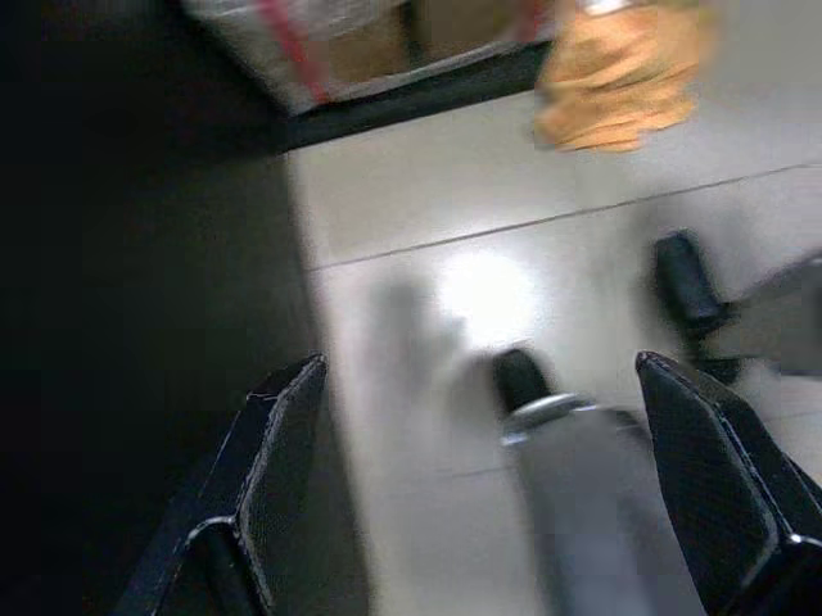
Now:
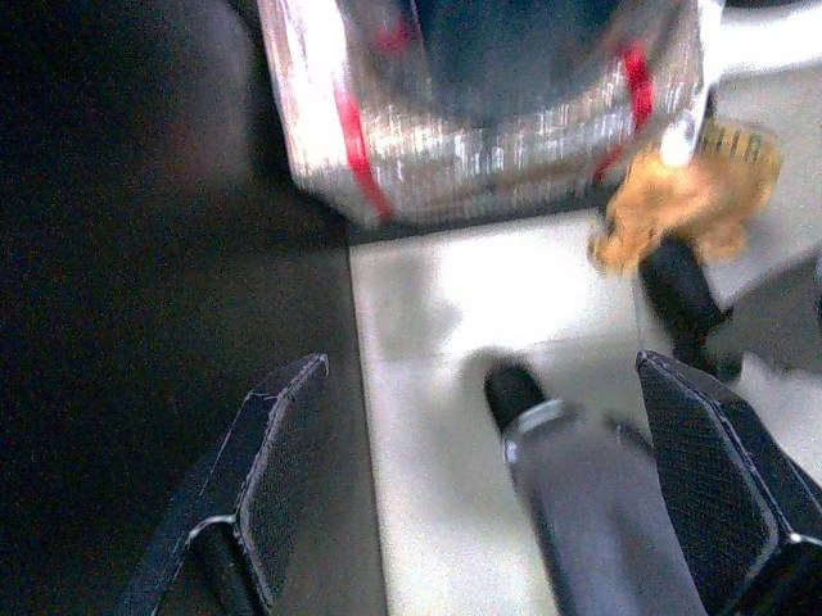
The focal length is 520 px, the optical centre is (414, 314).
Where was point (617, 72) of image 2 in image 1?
out of view
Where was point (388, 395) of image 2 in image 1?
[340, 294]
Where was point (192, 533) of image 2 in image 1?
on the gripper
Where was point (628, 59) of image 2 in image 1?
out of view
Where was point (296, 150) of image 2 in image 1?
out of view
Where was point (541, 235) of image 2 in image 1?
[480, 120]
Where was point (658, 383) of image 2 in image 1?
on the gripper
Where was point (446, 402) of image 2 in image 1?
[398, 296]
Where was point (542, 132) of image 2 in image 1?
out of view
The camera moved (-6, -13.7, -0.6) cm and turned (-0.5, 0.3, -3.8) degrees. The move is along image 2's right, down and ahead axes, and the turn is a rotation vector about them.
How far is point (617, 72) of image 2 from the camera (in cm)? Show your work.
Same point in image 1: out of view, so can't triangulate
Depth ~ 35.7 cm
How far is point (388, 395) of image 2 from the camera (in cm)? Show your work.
Same point in image 1: (340, 294)
Lens distortion: small
Without the rotation = (340, 294) rotated by (0.5, -0.3, 3.8) degrees = (339, 284)
Parallax in y = 284 - 395 = -111 px
Pixels from centre = 284 - 314 = -30 px
Depth = (focal length * move down - pixels from centre * move ahead) / parallax = (520 * (-13.7) - (-30) * (-0.6)) / (-111) = (-7124 - 18) / (-111) = -7142 / (-111) = 64.3 cm
